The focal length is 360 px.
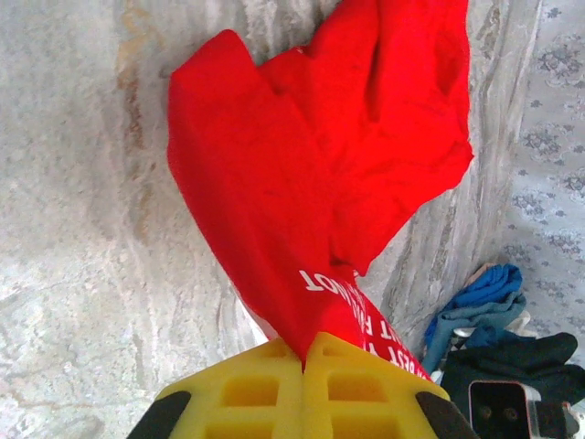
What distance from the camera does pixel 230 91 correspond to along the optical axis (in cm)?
18.6

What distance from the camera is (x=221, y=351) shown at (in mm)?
271

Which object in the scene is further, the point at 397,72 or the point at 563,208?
the point at 563,208

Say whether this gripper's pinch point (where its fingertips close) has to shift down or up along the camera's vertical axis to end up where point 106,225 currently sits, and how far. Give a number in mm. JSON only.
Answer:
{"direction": "up", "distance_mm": 32}

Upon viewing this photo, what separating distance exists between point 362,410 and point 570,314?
792mm

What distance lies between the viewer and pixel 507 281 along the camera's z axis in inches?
24.71

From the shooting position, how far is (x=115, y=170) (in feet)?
0.576

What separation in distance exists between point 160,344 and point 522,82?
0.538 metres

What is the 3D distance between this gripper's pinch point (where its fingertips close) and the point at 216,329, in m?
0.182

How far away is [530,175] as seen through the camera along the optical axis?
0.568 metres

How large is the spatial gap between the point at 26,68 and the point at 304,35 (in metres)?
0.149

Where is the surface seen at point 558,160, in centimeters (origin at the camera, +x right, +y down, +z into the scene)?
(38.7, -8.8, 52.6)

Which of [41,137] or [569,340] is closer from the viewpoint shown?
[41,137]

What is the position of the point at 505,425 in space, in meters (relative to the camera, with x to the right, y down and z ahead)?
(0.144, 0.142, 0.245)

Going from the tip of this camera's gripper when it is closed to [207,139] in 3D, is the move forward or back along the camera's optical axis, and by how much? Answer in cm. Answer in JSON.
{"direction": "forward", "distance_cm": 7.9}

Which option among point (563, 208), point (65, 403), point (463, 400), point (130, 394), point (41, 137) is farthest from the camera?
point (563, 208)

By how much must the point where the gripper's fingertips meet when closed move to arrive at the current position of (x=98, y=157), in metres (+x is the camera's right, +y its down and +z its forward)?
(-0.095, -0.064, 0.076)

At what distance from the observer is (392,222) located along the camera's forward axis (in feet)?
1.139

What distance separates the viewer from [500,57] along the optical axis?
411mm

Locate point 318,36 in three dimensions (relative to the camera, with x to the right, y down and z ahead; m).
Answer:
(0.013, -0.113, 0.220)

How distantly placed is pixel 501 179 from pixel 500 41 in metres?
0.232

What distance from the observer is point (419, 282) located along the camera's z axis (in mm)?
481

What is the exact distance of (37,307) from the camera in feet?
0.569

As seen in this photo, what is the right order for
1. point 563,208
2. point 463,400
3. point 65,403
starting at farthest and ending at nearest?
1. point 563,208
2. point 463,400
3. point 65,403

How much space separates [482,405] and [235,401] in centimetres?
26.1

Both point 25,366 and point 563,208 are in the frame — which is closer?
point 25,366

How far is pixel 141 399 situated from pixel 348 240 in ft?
0.635
